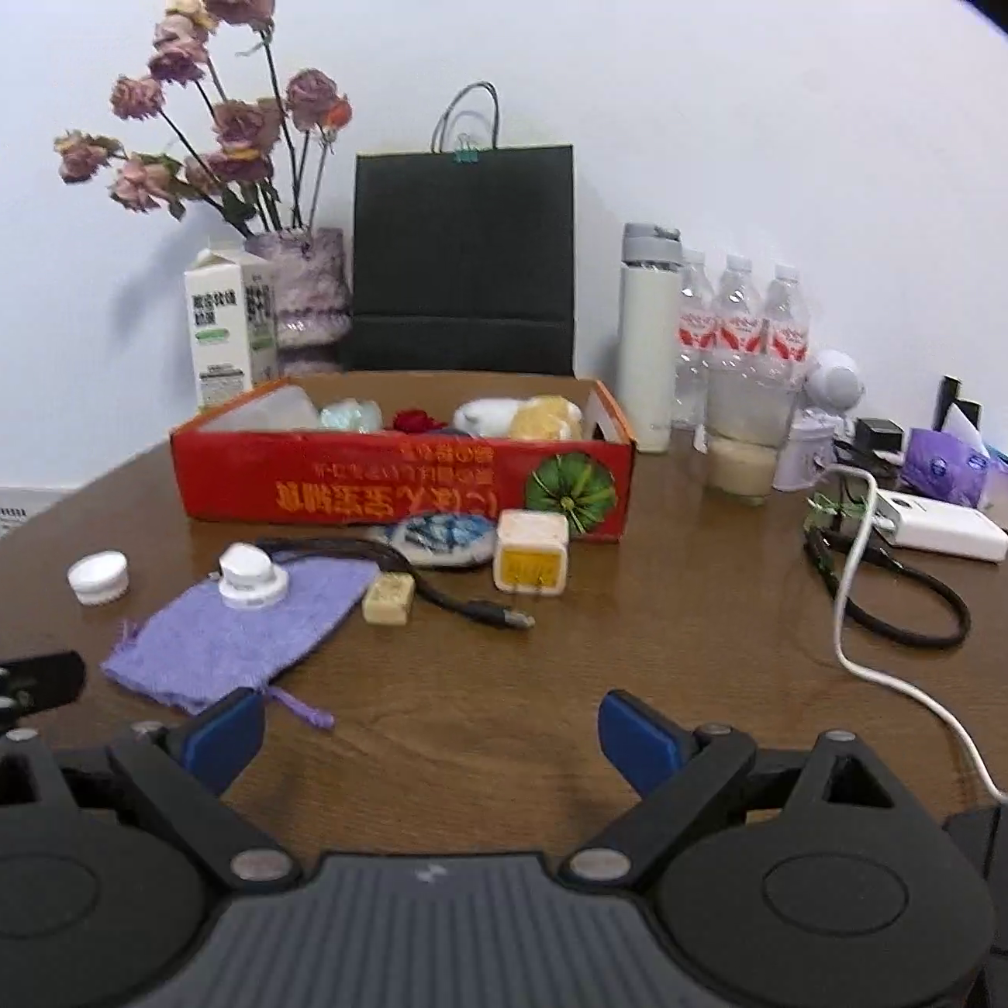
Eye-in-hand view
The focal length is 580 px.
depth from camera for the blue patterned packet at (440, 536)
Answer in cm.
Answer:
The depth of the blue patterned packet at (440, 536) is 35.3 centimetres.
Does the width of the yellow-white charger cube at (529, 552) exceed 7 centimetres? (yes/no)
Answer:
No.
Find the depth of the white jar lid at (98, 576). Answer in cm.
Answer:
Measured from the camera, the white jar lid at (98, 576) is 31.1 centimetres away.
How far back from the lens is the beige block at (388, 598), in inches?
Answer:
The beige block at (388, 598) lies at roughly 11.6 inches from the camera.
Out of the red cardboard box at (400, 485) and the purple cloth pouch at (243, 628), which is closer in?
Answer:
Looking at the red cardboard box at (400, 485) and the purple cloth pouch at (243, 628), the camera sits closer to the purple cloth pouch.
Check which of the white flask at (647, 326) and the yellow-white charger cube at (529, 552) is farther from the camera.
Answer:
Of the white flask at (647, 326) and the yellow-white charger cube at (529, 552), the more remote from the camera is the white flask.
